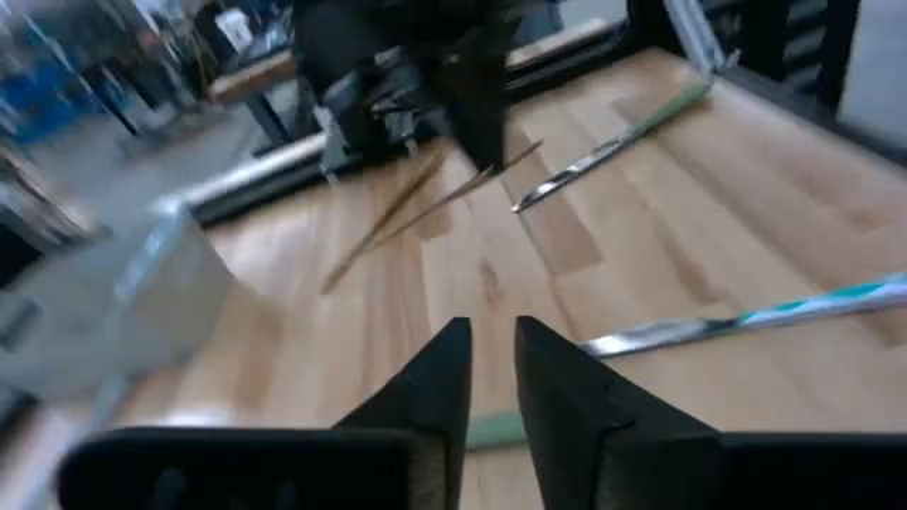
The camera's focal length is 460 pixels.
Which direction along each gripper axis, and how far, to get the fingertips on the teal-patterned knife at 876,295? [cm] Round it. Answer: 20 right; 4 down; 11 forward
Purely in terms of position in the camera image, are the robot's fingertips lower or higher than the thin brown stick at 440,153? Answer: Lower
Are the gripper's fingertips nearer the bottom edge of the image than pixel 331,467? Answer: No
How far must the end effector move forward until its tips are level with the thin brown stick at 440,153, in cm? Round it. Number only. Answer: 44
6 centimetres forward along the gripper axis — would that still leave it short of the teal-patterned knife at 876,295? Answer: Yes
